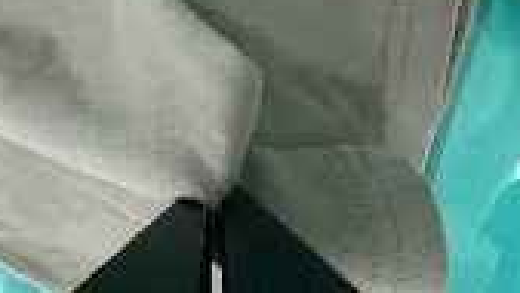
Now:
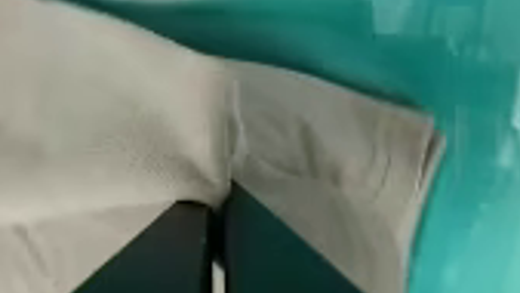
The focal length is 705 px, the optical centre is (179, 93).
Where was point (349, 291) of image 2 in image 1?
on the gripper
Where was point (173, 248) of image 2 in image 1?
on the gripper
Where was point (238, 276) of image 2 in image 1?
on the gripper
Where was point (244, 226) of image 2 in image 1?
on the gripper
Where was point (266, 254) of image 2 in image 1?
on the gripper
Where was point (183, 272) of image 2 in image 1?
on the gripper
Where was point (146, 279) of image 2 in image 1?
on the gripper
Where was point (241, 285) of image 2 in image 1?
on the gripper
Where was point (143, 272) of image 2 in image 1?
on the gripper
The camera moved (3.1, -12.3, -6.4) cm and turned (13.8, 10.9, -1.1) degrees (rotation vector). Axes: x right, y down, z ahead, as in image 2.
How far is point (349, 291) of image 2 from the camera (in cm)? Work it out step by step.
Match in image 1: it moves with the camera, so can't triangulate
Estimated depth ≈ 11.1 cm
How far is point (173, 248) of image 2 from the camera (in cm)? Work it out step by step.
Match in image 1: it moves with the camera, so can't triangulate
Estimated depth ≈ 12.7 cm
